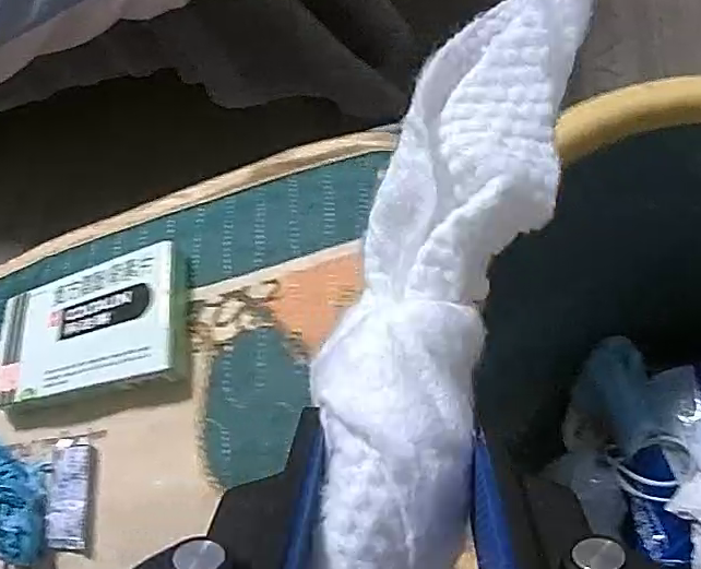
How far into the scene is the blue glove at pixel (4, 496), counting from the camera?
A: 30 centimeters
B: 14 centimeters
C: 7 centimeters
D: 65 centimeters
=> A
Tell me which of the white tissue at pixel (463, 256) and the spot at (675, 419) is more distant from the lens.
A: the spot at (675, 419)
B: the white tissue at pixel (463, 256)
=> A
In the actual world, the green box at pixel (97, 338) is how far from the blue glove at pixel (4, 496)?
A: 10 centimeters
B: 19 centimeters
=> A
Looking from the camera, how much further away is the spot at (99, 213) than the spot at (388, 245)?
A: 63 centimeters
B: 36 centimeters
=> A
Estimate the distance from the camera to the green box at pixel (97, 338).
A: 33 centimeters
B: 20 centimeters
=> A
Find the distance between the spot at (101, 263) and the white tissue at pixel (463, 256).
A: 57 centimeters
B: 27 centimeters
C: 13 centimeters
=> B
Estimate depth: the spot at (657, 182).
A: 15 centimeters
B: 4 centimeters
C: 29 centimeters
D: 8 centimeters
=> C
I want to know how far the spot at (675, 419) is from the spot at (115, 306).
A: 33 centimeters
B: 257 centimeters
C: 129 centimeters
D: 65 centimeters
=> A
